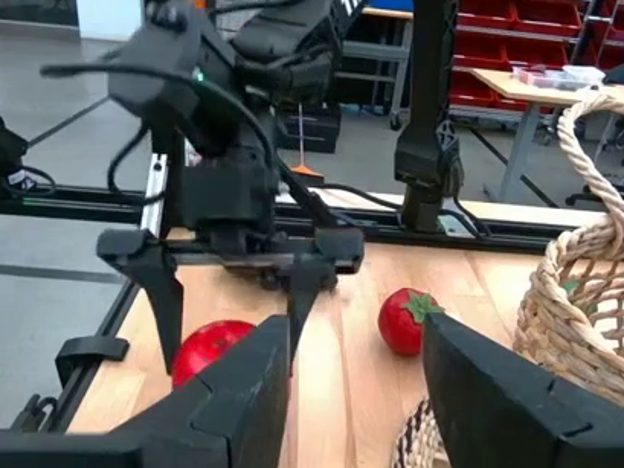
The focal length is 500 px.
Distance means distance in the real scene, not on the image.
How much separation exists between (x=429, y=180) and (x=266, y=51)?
1.170 feet

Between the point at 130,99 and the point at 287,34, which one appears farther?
the point at 287,34

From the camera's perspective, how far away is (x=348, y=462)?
1.251 feet

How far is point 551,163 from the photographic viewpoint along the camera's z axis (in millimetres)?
3719

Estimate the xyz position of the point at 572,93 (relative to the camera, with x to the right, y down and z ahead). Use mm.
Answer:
(1264, -679, 2416)

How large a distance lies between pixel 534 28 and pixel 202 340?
13.676 feet

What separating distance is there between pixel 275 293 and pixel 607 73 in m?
3.062

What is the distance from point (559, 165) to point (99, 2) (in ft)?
15.696

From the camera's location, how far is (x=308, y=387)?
44.8 cm

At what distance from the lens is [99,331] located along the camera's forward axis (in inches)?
19.14

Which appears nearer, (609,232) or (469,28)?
(609,232)

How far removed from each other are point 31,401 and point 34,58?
18.183 feet

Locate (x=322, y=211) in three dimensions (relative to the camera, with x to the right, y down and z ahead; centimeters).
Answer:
(1.5, -3.1, 69.1)

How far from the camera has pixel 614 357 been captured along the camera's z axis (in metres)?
0.223

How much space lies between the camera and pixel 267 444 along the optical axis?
0.078 m

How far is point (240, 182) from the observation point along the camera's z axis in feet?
1.003

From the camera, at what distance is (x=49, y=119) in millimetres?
3382

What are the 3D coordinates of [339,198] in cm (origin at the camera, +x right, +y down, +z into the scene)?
(4.4, -5.7, 80.9)

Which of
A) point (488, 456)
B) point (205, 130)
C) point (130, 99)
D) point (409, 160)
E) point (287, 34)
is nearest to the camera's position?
point (488, 456)

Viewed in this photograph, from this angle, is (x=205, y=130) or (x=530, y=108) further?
(x=530, y=108)

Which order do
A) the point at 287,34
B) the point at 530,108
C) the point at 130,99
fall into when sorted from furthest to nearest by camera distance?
the point at 530,108
the point at 287,34
the point at 130,99

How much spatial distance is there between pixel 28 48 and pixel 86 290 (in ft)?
14.756

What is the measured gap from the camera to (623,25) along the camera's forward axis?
3.997m
